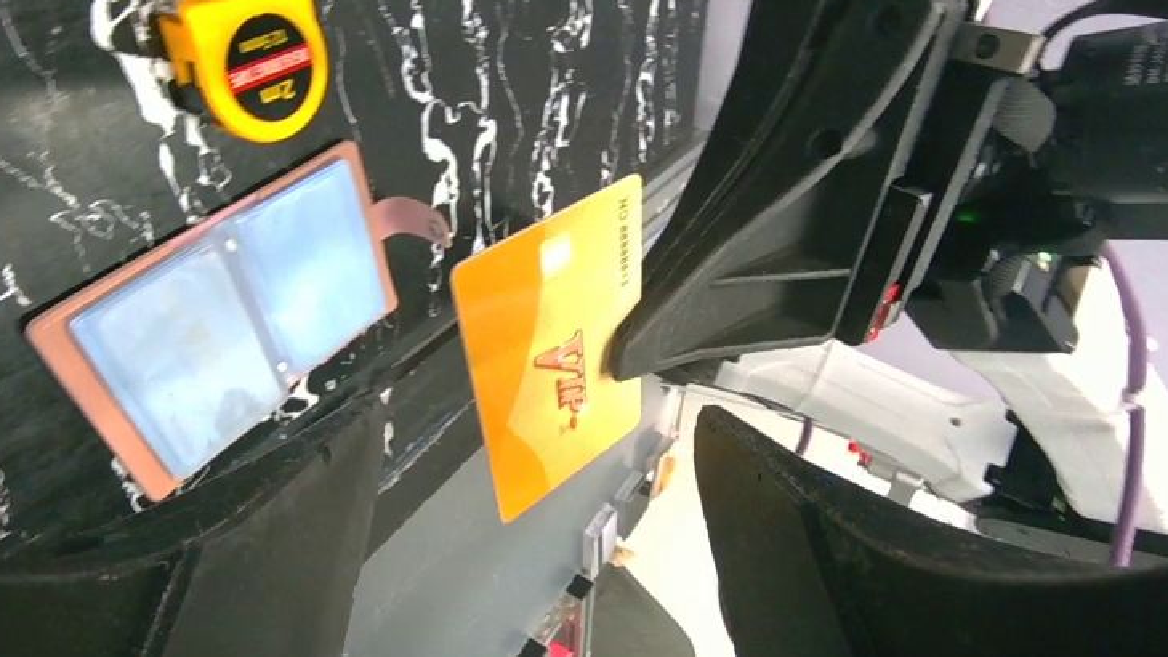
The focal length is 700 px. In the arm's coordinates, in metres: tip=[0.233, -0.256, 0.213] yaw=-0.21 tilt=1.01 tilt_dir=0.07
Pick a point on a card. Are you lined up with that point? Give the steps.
Card: pixel (550, 287)
Where the gripper would land, going straight down: (57, 190)
Error right in the image ≈ 0.019 m
Error up in the image ≈ 0.017 m (measured parallel to the ground, though from here the point appears below the landing spot)
Image right, in the arm's axes = (cos(yaw), sin(yaw)) = (cos(-0.21), sin(-0.21)) = (0.978, -0.208)
Image up, in the arm's axes = (-sin(yaw), cos(yaw)) = (0.208, 0.978)
Move = error right × image right + error up × image up = 0.019 × (0.978, -0.208) + 0.017 × (0.208, 0.978) = (0.022, 0.013) m
Goal = tip + move = (0.233, -0.256) + (0.022, 0.013) = (0.255, -0.243) m
Length of the move = √(0.022² + 0.013²) = 0.026 m
Lined up (within 0.02 m)? 0.026 ≥ 0.02, so no
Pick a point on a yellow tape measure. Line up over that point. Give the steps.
Yellow tape measure: pixel (244, 40)
Where the gripper would land, going straight down: (57, 190)
Error right in the image ≈ 0.070 m
Error up in the image ≈ 0.036 m
Image right, in the arm's axes = (cos(yaw), sin(yaw)) = (cos(-0.21), sin(-0.21)) = (0.978, -0.208)
Image up, in the arm's axes = (-sin(yaw), cos(yaw)) = (0.208, 0.978)
Move = error right × image right + error up × image up = 0.070 × (0.978, -0.208) + 0.036 × (0.208, 0.978) = (0.076, 0.021) m
Goal = tip + move = (0.233, -0.256) + (0.076, 0.021) = (0.309, -0.235) m
Length of the move = √(0.076² + 0.021²) = 0.079 m
Lined up already (within 0.02 m)? 0.079 ≥ 0.02, so no
